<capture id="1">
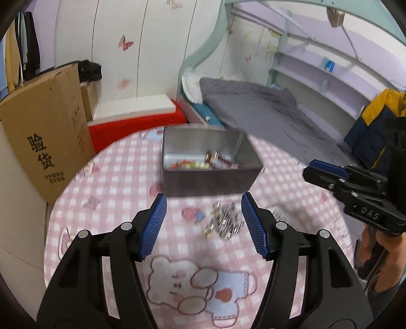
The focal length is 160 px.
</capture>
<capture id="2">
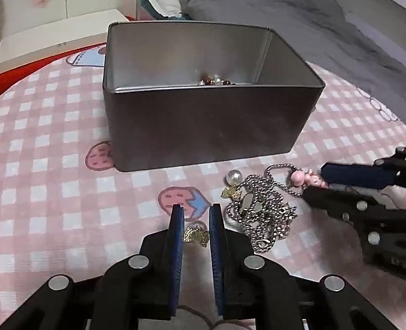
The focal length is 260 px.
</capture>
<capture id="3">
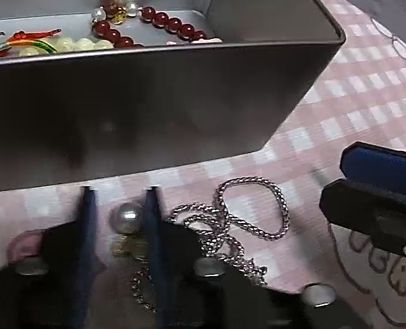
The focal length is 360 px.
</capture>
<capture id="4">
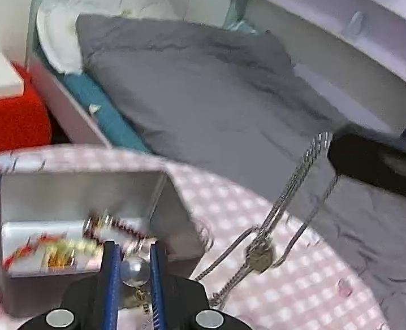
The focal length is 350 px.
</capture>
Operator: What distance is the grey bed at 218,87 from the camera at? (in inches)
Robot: About 46.1 in
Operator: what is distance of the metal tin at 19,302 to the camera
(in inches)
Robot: About 7.6 in
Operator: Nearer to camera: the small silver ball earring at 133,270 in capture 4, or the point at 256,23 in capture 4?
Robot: The small silver ball earring at 133,270 in capture 4
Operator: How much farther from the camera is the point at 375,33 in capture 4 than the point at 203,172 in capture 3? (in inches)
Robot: 48.5 in
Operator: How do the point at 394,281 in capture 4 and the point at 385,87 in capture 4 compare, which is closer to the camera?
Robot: The point at 394,281 in capture 4
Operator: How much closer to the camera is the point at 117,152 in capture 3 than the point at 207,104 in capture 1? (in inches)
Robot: 39.3 in
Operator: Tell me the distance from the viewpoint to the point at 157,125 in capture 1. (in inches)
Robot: About 43.4 in
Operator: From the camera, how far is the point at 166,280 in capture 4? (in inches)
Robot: About 3.8 in
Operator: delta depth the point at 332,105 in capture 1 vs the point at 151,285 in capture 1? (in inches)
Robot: About 37.3 in
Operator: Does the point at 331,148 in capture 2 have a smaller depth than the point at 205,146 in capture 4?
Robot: Yes
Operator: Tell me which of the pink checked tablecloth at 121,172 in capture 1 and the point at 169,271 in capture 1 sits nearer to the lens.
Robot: The point at 169,271 in capture 1
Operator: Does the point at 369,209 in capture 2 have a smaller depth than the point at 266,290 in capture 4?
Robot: Yes
